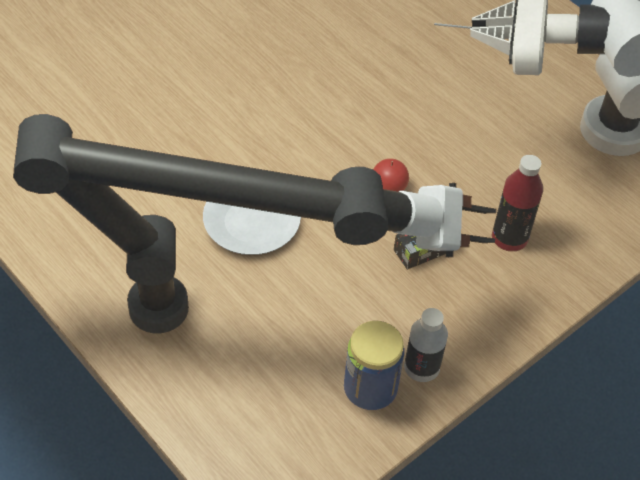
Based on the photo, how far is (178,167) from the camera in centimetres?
138.8

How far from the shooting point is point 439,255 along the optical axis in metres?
1.769

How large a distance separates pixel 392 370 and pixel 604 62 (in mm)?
670

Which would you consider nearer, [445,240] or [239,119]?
[445,240]

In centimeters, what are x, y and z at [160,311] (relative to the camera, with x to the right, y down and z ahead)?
(-23.0, 10.3, 164.9)

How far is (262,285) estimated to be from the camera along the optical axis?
172.6 centimetres

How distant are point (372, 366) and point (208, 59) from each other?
751mm

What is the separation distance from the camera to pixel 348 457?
1.558m

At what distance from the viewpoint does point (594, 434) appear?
2394 mm

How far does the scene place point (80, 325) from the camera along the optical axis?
1.670 meters

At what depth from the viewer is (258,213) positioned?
1.805 meters

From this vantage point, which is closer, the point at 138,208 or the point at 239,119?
the point at 138,208

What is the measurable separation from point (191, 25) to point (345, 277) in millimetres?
617

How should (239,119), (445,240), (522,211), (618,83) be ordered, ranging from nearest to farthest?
(445,240)
(522,211)
(618,83)
(239,119)

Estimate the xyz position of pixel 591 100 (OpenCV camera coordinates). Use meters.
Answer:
(0.463, -0.238, 1.948)

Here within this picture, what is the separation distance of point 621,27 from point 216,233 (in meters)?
0.669

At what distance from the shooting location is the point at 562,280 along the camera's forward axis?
1.754 metres

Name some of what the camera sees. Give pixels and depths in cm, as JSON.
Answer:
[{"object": "jar", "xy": [373, 365], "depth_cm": 150.9}]
